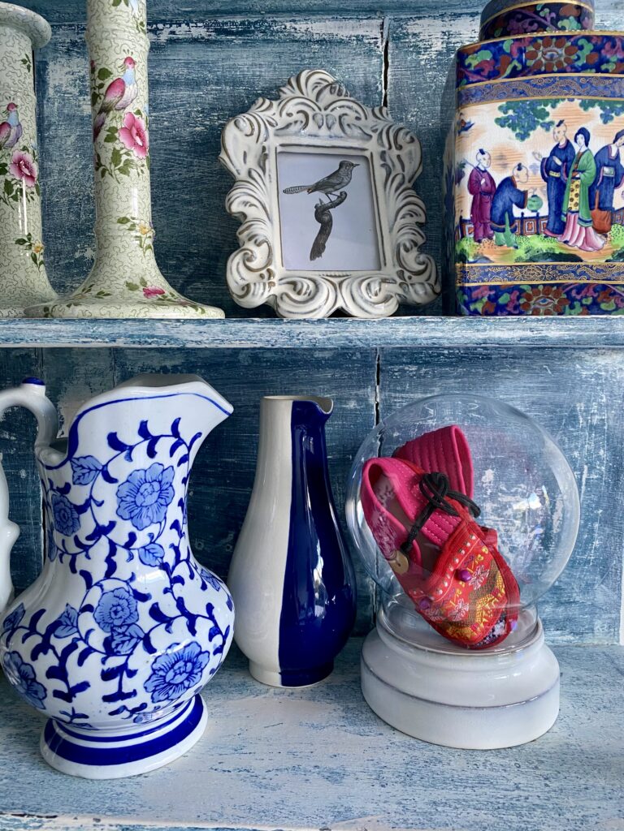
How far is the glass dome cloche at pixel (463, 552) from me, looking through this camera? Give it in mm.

533

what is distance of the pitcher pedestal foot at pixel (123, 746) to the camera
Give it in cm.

51.0

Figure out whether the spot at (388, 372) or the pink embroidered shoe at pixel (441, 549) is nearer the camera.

pink embroidered shoe at pixel (441, 549)

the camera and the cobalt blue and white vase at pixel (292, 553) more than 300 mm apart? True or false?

True

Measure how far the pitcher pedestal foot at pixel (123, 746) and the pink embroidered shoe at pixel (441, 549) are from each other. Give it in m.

0.203

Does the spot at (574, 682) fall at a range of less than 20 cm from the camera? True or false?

False

